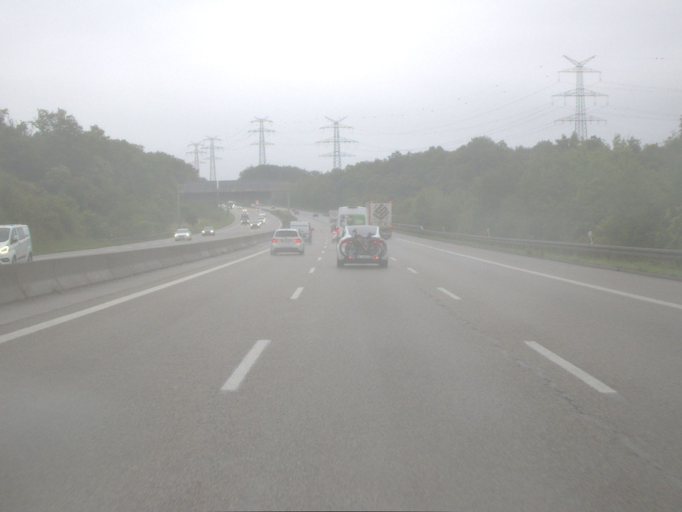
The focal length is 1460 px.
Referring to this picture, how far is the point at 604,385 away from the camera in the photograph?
14.1 metres

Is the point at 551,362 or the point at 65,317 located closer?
the point at 551,362

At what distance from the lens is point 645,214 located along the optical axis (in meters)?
67.6

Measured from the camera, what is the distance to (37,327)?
21817mm

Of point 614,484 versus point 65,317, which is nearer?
point 614,484

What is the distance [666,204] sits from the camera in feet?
213

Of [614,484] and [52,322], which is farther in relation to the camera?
[52,322]

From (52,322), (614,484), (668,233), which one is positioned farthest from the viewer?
(668,233)

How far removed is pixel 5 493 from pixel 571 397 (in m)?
6.44

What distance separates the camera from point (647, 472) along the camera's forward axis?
30.0 feet

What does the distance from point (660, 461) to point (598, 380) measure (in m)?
5.01

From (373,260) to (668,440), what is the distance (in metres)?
41.8

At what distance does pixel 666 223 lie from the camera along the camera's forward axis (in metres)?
64.0

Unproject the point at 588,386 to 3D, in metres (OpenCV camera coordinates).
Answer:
(2.41, 1.26, 14.23)

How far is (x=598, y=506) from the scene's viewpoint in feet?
26.2

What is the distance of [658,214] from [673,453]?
185ft

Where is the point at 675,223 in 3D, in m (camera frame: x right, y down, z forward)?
(14.54, -1.39, 63.59)

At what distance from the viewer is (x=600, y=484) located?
342 inches

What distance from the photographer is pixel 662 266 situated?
46.9m

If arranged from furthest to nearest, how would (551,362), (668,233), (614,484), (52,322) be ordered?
1. (668,233)
2. (52,322)
3. (551,362)
4. (614,484)

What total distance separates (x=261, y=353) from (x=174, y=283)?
66.6ft

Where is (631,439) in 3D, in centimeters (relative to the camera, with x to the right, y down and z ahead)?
(213, 133, 1072)

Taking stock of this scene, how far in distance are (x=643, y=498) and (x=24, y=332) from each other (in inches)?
551
